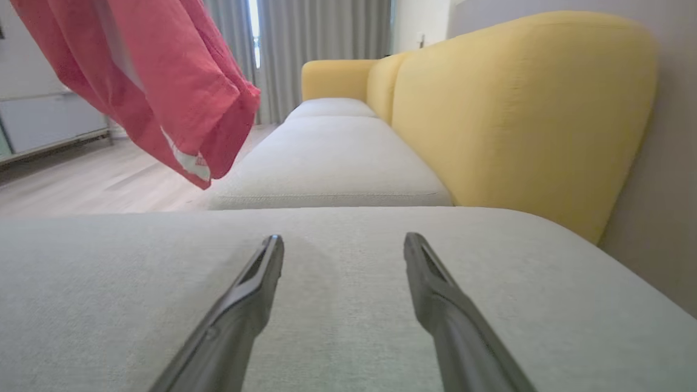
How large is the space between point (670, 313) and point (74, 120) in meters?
3.197

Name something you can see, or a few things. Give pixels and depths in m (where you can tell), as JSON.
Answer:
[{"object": "low cabinet", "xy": [17, 129], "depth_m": 1.775}, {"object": "wooden floor", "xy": [73, 183], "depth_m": 1.720}, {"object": "garment", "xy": [151, 68]}]

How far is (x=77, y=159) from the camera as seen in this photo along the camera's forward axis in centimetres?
221.2

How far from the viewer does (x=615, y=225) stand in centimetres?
63.0

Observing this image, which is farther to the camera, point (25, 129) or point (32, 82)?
point (32, 82)

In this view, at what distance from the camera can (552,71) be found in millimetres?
525

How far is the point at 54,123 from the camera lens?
2058 millimetres

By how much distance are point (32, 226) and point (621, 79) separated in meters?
0.967

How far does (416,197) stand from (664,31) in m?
0.537

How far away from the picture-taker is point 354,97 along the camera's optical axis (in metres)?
2.754

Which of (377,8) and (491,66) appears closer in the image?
(491,66)

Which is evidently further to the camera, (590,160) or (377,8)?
(377,8)

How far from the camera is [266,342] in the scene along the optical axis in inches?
8.68

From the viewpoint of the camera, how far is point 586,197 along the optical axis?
1.969 feet

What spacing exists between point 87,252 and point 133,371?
0.215 meters

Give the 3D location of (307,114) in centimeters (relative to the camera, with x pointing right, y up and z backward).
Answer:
(-22.8, 44.9, -169.6)

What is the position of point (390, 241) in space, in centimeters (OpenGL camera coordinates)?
(5.1, -5.6, -36.7)

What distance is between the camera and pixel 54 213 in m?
1.339
